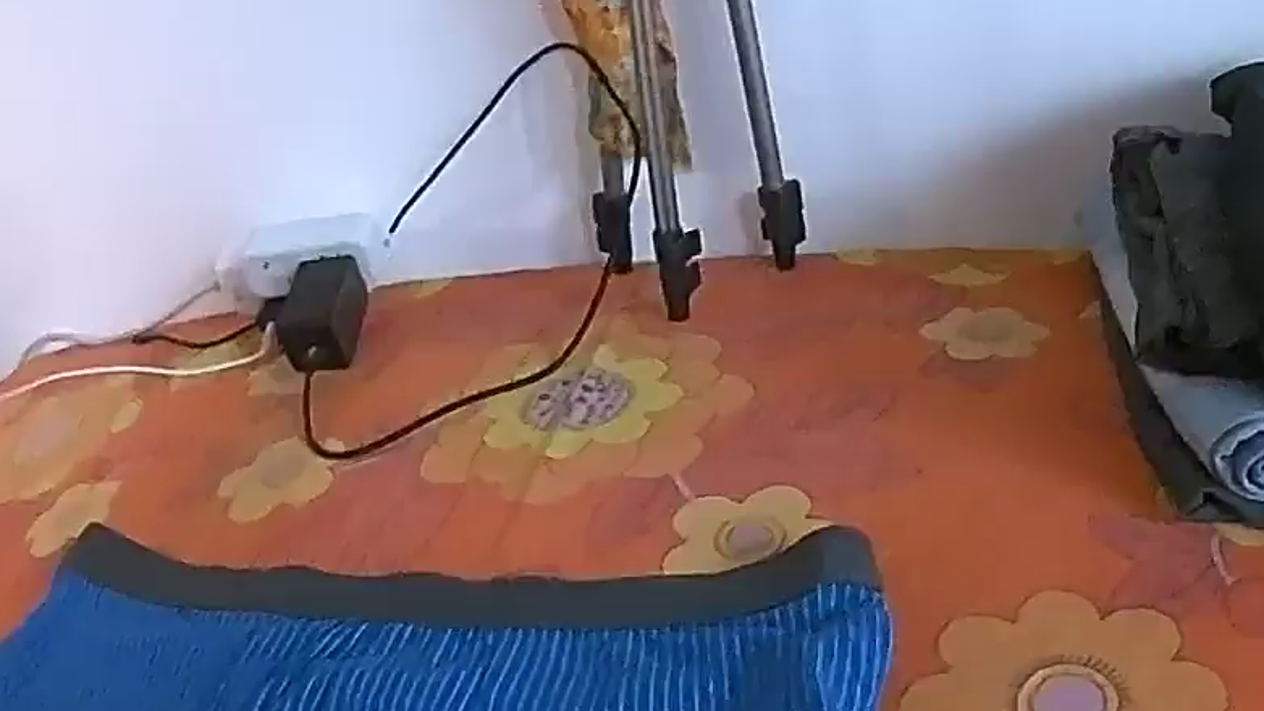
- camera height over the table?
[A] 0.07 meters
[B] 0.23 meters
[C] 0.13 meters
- [B] 0.23 meters
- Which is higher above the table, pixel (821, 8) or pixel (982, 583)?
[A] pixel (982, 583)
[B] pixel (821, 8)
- [B] pixel (821, 8)
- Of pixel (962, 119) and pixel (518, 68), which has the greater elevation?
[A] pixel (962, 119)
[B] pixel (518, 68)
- [B] pixel (518, 68)
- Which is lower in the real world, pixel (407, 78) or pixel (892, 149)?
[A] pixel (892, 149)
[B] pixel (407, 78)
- [A] pixel (892, 149)
